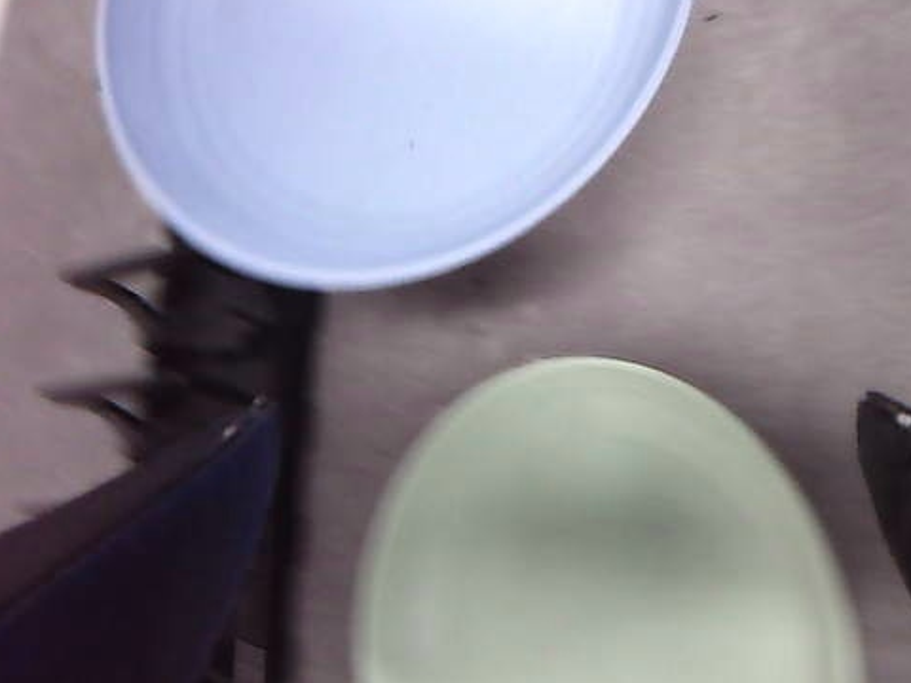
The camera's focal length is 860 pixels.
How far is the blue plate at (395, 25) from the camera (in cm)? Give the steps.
Real size ≈ 19.2 cm
Edge pixels: (95, 43), (678, 43)
Size in pixels = 678 - 95 = 583 px
Depth = focal length × real size / size in pixels = 860 × 19.2 / 583 = 28.3 cm
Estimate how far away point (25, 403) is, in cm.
57.3
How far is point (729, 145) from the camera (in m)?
0.365
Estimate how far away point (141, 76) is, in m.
0.291
